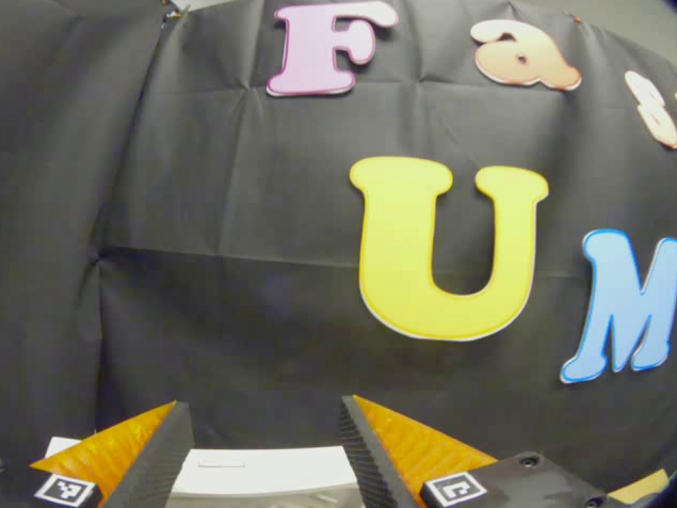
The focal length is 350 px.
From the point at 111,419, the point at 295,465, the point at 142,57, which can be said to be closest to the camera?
the point at 295,465

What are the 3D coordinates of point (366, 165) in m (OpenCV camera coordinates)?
(0.055, -0.178, 0.596)

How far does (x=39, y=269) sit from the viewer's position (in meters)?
0.445

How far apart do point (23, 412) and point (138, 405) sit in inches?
10.16

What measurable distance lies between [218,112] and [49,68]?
415 mm

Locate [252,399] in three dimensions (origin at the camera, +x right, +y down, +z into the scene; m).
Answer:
(-0.149, 0.312, 0.570)

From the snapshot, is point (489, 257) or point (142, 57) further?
point (142, 57)

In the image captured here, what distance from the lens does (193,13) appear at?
0.754 metres

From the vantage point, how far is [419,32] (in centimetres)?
64.2

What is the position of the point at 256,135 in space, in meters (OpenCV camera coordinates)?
(-0.159, -0.278, 0.643)

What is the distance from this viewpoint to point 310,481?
182 mm

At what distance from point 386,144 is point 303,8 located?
0.563 metres

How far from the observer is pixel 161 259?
0.599 meters

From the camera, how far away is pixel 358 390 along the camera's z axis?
0.560 metres

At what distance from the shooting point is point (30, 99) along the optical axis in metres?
0.383

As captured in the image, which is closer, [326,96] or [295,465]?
[295,465]

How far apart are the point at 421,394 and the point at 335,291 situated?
10.36 inches

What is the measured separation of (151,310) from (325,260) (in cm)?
36.2

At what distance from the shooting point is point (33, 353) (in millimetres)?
410

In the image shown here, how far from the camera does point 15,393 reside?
1.153 feet

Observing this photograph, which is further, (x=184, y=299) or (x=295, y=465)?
(x=184, y=299)

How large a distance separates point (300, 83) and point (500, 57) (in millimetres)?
482

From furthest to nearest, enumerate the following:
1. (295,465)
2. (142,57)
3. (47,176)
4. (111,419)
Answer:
1. (142,57)
2. (111,419)
3. (47,176)
4. (295,465)
